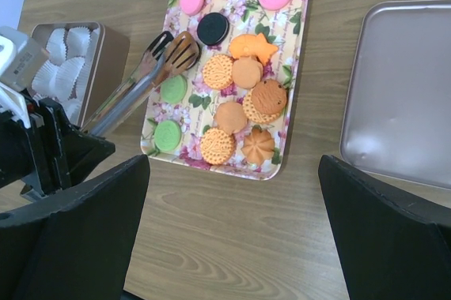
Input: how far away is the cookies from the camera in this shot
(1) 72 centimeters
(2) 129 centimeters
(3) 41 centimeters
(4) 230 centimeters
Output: (3) 41 centimeters
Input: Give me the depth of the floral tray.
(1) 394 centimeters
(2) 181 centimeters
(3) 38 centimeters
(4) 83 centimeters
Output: (3) 38 centimeters
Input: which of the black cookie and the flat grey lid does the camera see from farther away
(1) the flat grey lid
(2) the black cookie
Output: (2) the black cookie
